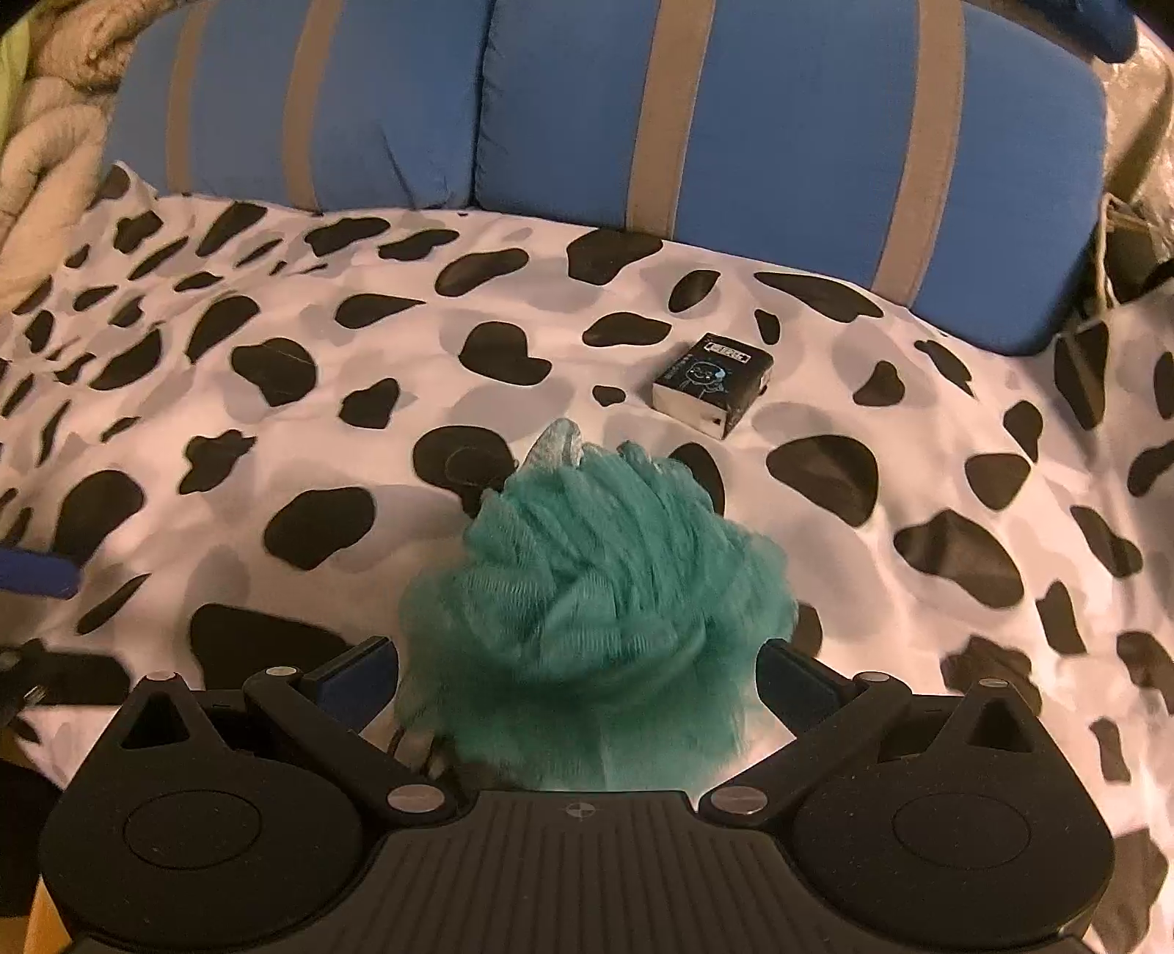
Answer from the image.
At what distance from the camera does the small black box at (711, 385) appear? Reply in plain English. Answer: The small black box at (711, 385) appears at a camera distance of 0.311 meters.
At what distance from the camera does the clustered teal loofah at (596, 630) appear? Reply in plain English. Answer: The clustered teal loofah at (596, 630) appears at a camera distance of 0.147 meters.
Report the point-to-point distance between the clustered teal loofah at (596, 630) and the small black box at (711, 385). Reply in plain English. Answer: The distance from the clustered teal loofah at (596, 630) to the small black box at (711, 385) is 0.209 meters.
